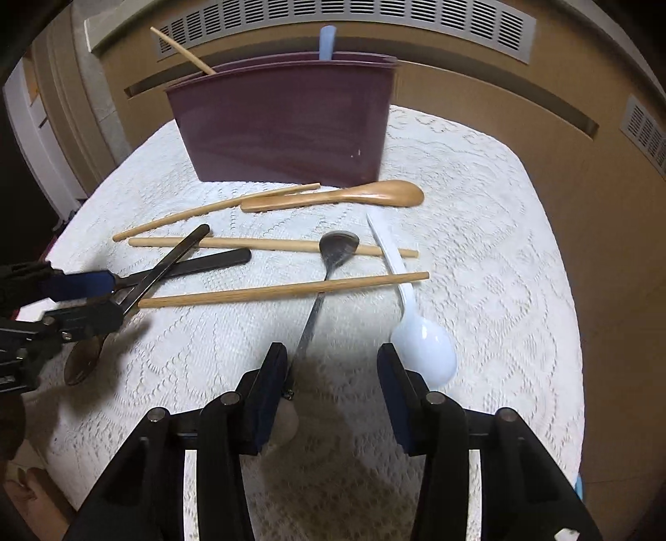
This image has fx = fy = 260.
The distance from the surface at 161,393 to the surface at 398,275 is 6 inches.
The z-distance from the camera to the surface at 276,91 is 5 inches.
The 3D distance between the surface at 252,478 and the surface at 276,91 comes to 9 inches.
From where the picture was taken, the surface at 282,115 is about 6 inches away.
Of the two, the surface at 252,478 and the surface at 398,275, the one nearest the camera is the surface at 252,478.
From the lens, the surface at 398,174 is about 8 inches away.
